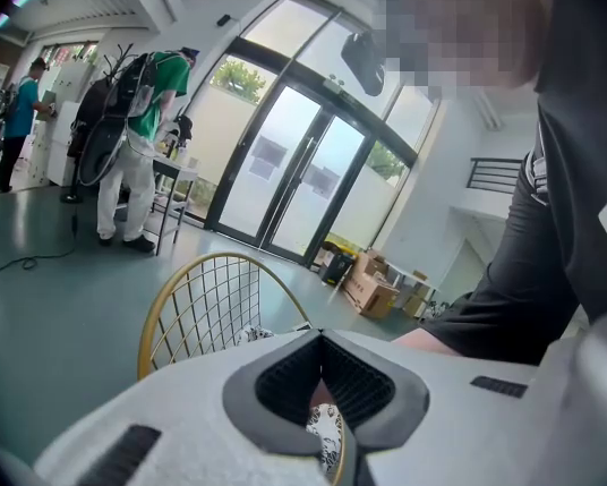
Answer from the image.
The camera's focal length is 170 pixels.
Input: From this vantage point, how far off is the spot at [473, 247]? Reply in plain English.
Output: The spot at [473, 247] appears at a camera distance of 127.9 inches.
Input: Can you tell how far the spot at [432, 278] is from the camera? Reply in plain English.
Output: The distance from the camera to the spot at [432, 278] is 125.0 inches.
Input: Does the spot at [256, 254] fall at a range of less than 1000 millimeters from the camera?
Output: no
